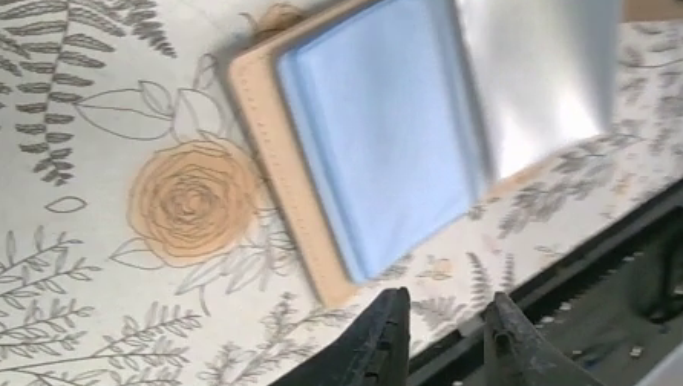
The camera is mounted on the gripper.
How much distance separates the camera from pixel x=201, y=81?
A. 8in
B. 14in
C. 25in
A. 8in
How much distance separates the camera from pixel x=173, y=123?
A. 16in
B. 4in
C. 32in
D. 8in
D. 8in
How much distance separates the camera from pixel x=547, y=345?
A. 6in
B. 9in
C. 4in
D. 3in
C. 4in
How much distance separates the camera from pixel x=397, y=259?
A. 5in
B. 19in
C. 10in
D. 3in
C. 10in
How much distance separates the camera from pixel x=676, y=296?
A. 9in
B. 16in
B. 16in
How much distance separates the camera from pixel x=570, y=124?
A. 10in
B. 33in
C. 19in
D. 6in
A. 10in
